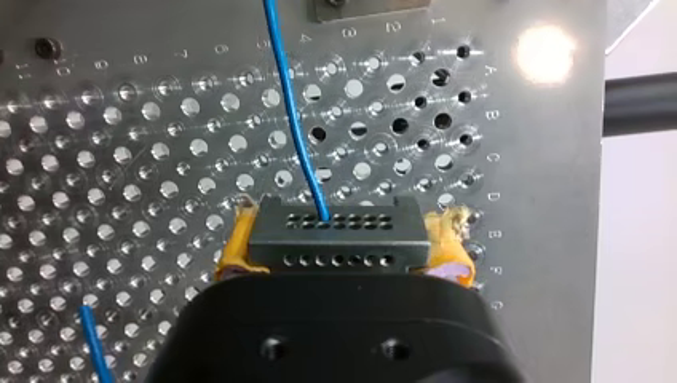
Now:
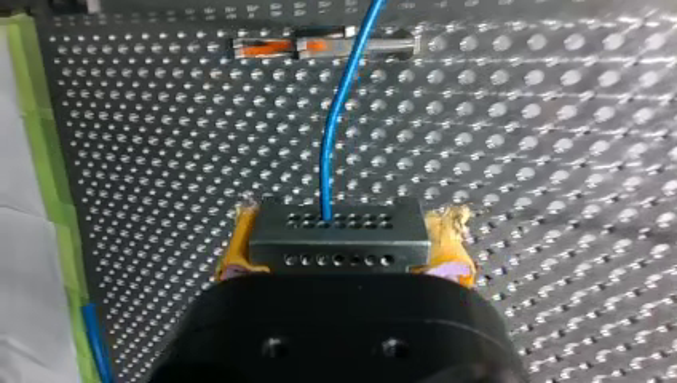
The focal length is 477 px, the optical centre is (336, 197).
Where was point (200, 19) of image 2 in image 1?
out of view
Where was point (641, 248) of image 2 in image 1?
[116, 331]
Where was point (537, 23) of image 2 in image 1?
out of view
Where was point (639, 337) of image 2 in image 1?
out of view
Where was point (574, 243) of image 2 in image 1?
[59, 339]
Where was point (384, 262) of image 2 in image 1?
moved
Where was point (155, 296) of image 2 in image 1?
out of view
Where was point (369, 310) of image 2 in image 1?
on the gripper
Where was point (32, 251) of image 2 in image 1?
out of view
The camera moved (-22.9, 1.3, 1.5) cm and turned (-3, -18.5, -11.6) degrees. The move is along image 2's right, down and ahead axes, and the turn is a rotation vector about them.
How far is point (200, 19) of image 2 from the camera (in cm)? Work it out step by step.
In image 1: out of view, so can't triangulate
Depth by eye ≈ 38.1 cm
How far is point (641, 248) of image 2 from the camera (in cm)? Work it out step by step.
In image 1: (116, 331)
Lens distortion: small
Without the rotation = (116, 331) rotated by (3, 18.5, 11.6) degrees = (267, 266)
Parallax in x = 267 − 641 = -374 px
Pixels from centre = 267 − 336 = -69 px
Depth = (focal length × move right − pixels from centre × move ahead) / parallax = (477 × (-22.9) − (-69) × 1.5) / (-374) = (-10923.3 − (-103.5)) / (-374) = -10819.8 / (-374) = 28.9 cm
